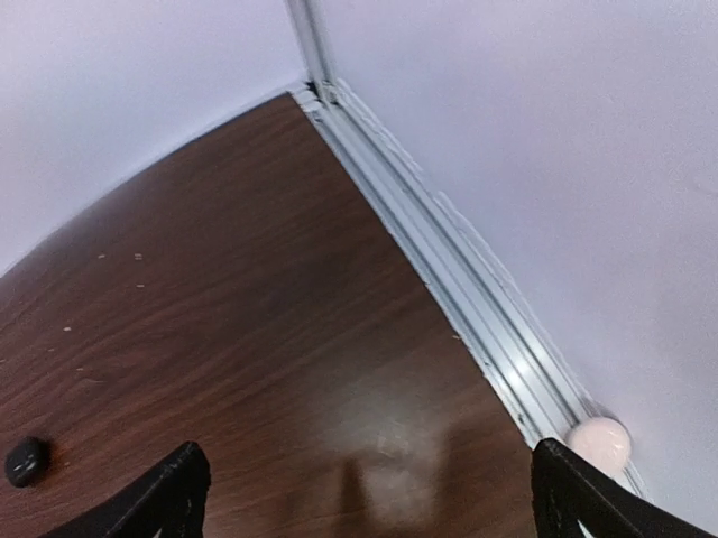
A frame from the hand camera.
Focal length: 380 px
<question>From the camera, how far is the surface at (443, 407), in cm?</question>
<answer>That's 23.0 cm.</answer>
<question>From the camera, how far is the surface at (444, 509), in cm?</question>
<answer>That's 19.8 cm.</answer>
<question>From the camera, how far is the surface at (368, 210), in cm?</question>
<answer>That's 31.3 cm.</answer>
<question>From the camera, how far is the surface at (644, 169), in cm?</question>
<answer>That's 12.3 cm.</answer>
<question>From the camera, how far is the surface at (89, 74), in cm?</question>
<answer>That's 29.9 cm.</answer>
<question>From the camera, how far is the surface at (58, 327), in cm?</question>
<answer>That's 30.7 cm.</answer>
